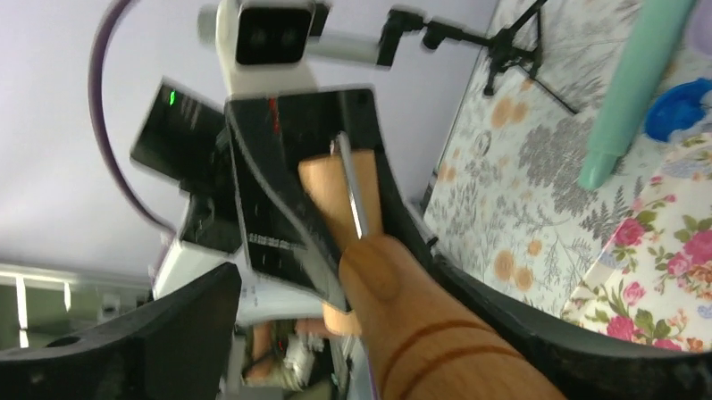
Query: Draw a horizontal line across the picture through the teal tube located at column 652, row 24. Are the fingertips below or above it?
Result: below
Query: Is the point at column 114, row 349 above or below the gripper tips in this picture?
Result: below
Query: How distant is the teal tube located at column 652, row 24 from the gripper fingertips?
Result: 35.2 centimeters
